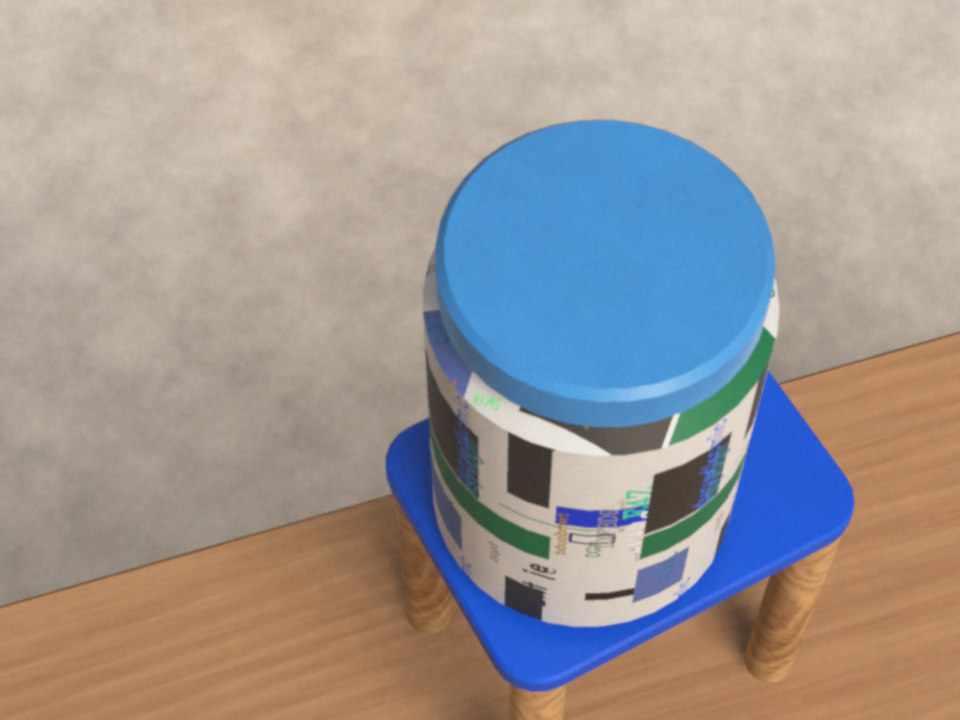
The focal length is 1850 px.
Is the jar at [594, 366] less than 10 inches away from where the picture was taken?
No.
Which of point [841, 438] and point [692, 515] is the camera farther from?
Point [841, 438].
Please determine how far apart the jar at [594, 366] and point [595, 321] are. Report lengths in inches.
0.4 inches.
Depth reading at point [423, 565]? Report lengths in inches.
22.2 inches.
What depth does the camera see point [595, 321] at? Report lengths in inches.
15.6 inches.
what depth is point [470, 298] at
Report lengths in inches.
15.7 inches.
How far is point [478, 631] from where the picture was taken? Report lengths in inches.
19.3 inches.
